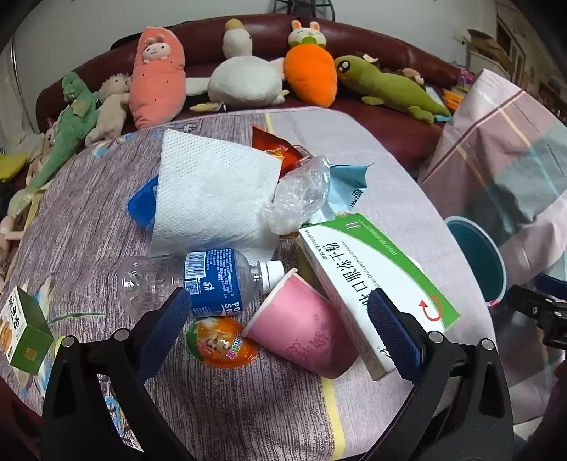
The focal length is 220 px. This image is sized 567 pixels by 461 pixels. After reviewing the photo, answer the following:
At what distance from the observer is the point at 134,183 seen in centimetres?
34.7

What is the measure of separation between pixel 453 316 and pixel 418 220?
8.99 inches

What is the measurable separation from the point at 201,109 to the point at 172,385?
0.788 m

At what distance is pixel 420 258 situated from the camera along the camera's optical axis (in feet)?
0.825

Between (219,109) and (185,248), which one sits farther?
(219,109)

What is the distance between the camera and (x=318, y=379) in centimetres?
16.7

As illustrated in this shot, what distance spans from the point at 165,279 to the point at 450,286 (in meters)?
0.341

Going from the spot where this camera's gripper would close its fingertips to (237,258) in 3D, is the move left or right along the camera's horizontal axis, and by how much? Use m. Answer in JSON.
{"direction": "left", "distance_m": 0.035}

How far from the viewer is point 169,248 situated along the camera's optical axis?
0.572 ft

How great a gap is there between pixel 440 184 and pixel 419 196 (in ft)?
0.853

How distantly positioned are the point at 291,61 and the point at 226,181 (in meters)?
0.911

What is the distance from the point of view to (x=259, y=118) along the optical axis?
511 millimetres

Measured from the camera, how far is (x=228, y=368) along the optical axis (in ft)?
0.566

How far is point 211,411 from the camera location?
0.142m

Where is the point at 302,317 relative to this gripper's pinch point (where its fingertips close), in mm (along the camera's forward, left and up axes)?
(16, -18, -27)

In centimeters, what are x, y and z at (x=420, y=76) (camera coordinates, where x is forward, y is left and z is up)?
(79.9, -81.2, 87.4)

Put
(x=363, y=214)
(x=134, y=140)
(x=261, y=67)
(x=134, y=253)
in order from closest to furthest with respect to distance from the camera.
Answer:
(x=134, y=253) → (x=363, y=214) → (x=134, y=140) → (x=261, y=67)

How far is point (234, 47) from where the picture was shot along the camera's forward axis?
668 mm

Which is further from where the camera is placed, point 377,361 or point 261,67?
point 261,67

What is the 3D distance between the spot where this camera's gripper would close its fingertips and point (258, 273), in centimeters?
6.7

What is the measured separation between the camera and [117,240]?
26.4cm

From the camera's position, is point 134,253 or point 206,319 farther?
point 134,253

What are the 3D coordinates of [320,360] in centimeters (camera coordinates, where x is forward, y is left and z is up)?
(13.8, -3.1, -9.6)

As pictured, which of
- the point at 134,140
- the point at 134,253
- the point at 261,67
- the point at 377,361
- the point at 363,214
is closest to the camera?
the point at 377,361

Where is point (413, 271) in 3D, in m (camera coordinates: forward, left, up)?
(0.144, -0.105, -0.032)

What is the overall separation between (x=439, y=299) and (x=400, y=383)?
114mm

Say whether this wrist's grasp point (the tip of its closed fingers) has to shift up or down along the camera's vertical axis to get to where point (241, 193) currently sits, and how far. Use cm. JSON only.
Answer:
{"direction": "up", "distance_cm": 6.8}
